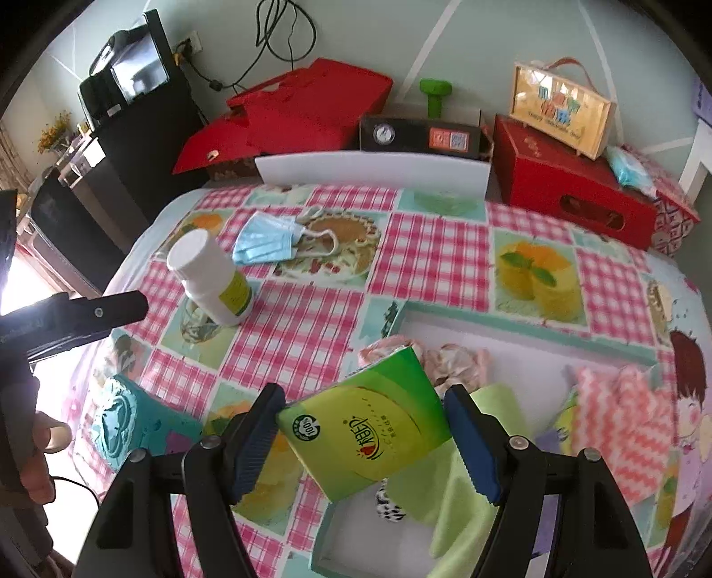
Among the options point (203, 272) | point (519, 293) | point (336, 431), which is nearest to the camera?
point (336, 431)

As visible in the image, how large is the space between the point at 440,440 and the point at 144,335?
378mm

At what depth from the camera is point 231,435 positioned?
7.6 centimetres

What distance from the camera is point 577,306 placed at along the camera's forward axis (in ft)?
0.745

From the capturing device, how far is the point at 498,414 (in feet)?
0.426

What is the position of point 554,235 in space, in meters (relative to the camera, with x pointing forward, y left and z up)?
(0.286, -0.257, 0.077)

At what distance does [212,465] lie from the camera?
0.060 meters

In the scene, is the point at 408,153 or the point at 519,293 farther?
the point at 408,153

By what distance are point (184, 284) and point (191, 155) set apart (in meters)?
0.526

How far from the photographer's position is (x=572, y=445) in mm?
132

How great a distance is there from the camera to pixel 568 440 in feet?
0.446

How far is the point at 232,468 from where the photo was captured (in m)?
0.062

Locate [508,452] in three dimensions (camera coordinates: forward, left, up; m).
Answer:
(0.064, -0.047, -0.049)

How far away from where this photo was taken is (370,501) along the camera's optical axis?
16.0 cm

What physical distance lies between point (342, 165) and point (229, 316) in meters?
0.296

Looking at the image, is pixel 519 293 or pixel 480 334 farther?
pixel 519 293

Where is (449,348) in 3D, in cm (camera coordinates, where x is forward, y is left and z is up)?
(20.3, -7.3, -4.6)

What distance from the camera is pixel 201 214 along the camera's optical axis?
16.67 inches

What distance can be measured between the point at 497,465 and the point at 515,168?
17.09 inches

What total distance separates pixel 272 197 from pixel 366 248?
0.195 m

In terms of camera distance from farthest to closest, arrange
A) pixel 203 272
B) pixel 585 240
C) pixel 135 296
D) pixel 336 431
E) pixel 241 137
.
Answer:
1. pixel 241 137
2. pixel 585 240
3. pixel 203 272
4. pixel 135 296
5. pixel 336 431

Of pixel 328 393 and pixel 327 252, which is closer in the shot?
pixel 328 393

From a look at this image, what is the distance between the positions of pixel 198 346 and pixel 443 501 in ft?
0.931
